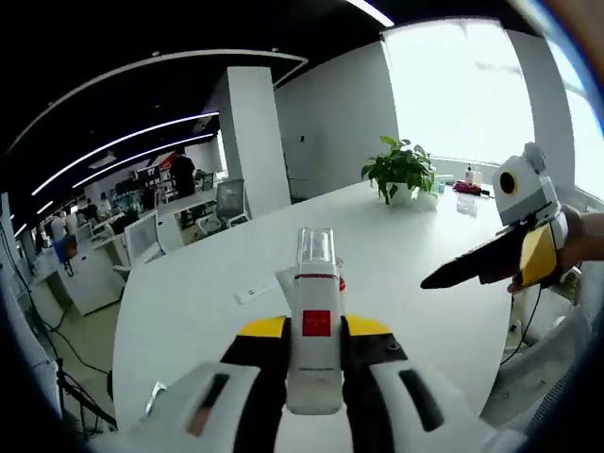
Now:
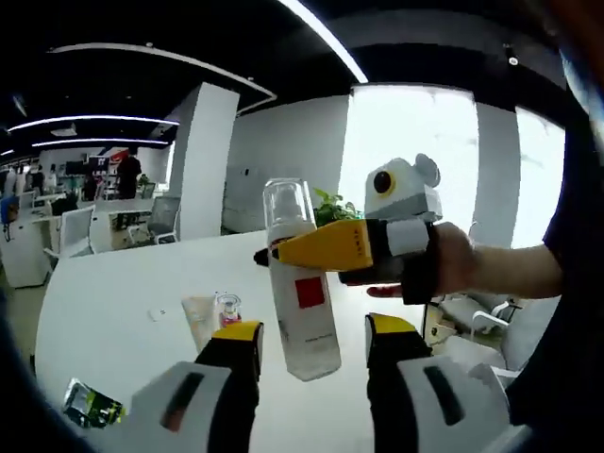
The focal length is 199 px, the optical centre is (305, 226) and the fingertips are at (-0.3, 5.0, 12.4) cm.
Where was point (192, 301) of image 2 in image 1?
[287, 272]
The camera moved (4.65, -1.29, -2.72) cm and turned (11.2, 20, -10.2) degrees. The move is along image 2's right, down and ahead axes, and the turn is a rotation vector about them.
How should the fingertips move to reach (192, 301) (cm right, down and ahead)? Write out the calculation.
Same point in image 1: (287, 272)
Lens distortion: too large to triangulate
Depth ≈ 25.2 cm
Right of the camera ≈ -17.1 cm
Down from the camera ≈ 11.4 cm
From the fingertips = (right, down, depth) − fingertips = (-17.1, 11.4, 25.2) − (-0.3, 5.0, 12.4) = (-16.8, 6.4, 12.8) cm
Between the fingers? no
